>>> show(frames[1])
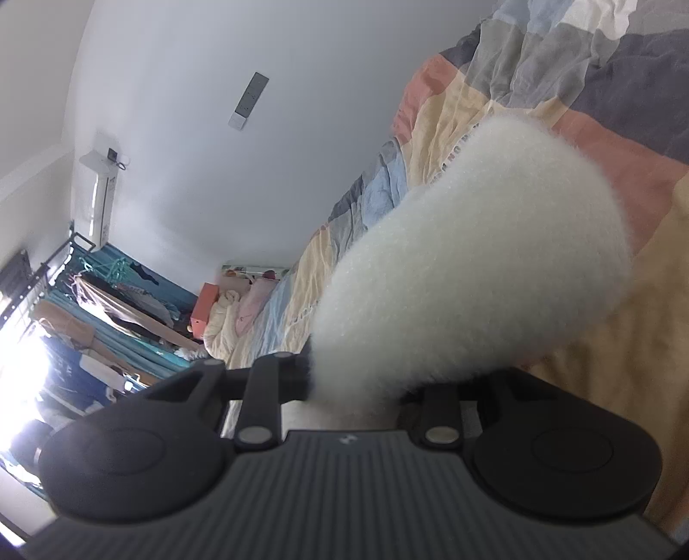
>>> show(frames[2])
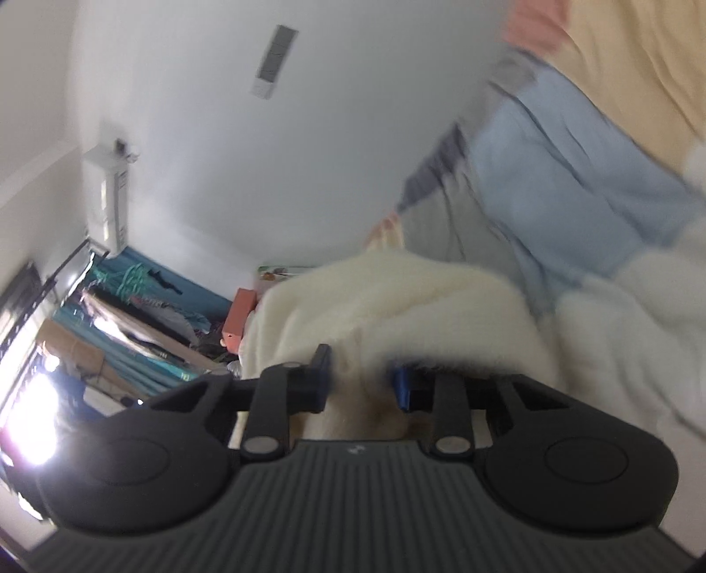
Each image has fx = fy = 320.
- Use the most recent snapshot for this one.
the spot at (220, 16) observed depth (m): 1.04
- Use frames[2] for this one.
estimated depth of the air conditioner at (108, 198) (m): 1.56
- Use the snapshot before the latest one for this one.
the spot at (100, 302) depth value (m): 1.53
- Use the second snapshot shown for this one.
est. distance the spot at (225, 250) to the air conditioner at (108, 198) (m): 0.87
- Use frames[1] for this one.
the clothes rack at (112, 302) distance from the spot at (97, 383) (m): 0.55
